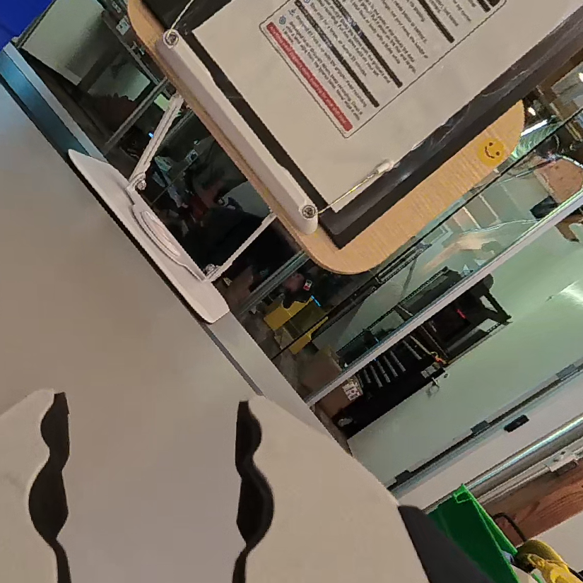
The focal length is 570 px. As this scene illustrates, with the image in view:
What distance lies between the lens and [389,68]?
603mm

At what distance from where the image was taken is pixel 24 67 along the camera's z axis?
684mm

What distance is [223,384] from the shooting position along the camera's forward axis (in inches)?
19.18

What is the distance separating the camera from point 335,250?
1.860 feet

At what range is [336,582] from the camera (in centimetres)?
7.5
